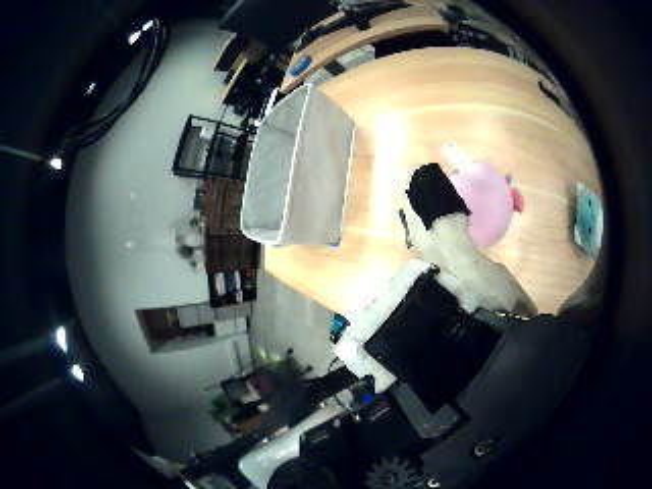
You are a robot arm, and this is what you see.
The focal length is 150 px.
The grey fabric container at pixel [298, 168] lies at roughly 23.8 cm from the camera.
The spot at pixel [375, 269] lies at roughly 29.5 cm from the camera.
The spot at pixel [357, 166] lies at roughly 32.4 cm from the camera.
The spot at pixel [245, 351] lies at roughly 270.0 cm from the camera.
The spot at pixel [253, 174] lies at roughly 38.7 cm from the camera.
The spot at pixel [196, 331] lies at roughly 198.1 cm from the camera.
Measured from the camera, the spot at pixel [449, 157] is 14.8 cm away.
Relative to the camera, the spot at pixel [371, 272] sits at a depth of 30.1 cm.
